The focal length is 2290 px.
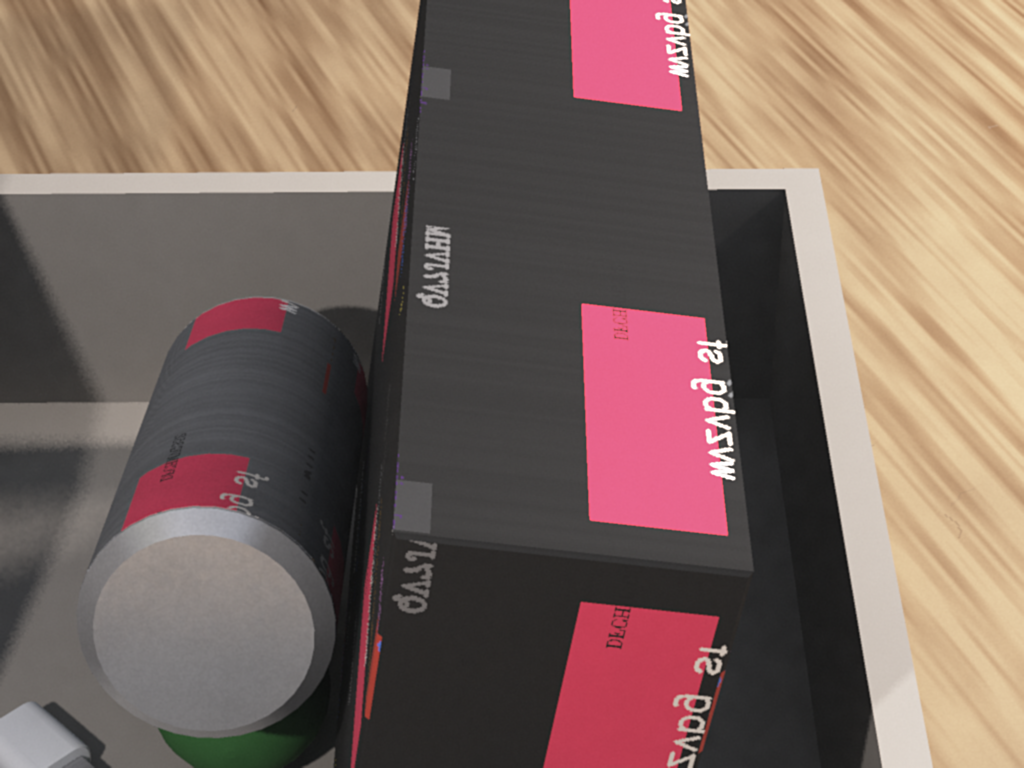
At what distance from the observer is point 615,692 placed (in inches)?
15.33

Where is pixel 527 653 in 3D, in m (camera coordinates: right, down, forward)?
(0.003, 0.045, 0.384)

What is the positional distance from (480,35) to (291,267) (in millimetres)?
152

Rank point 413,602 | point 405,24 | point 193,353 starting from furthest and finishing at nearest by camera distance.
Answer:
point 405,24
point 193,353
point 413,602

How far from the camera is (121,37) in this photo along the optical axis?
0.836m

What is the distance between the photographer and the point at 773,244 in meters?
0.628

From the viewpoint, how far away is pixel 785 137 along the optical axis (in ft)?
2.552

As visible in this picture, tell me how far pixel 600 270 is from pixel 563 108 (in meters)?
0.058

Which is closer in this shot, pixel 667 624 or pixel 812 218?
pixel 667 624

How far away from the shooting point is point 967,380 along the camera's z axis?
0.672 m

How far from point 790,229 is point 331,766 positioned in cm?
18.5

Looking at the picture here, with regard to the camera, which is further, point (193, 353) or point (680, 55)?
point (193, 353)

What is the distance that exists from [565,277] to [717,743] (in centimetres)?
16.9

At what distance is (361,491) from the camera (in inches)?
22.50

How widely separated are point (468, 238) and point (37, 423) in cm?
25.6

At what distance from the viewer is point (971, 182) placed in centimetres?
75.5

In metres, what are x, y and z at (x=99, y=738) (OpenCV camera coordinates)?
(-0.101, 0.086, 0.559)

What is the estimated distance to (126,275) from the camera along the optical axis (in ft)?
2.083

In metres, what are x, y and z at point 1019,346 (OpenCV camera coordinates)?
(0.152, -0.011, 0.684)

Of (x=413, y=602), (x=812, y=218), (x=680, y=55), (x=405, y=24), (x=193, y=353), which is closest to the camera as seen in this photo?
(x=413, y=602)

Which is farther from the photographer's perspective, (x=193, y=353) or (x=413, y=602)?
(x=193, y=353)

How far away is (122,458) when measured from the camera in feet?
2.108

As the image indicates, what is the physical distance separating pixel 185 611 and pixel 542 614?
0.111 m
